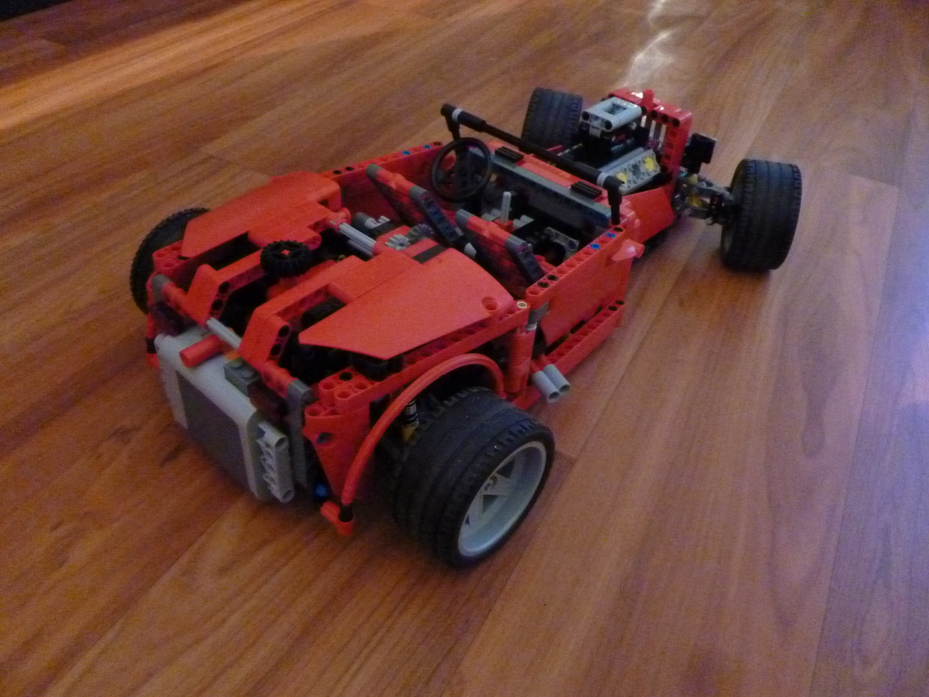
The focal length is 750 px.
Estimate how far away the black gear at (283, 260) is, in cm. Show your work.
Edges: (260, 258), (313, 258)
Physical size ≈ 2.2 cm
Size in the image = 313 − 260 = 53 px
Distance from the camera = focal length × physical size / size in the image = 750 × 2.2 / 53 = 31.1 cm
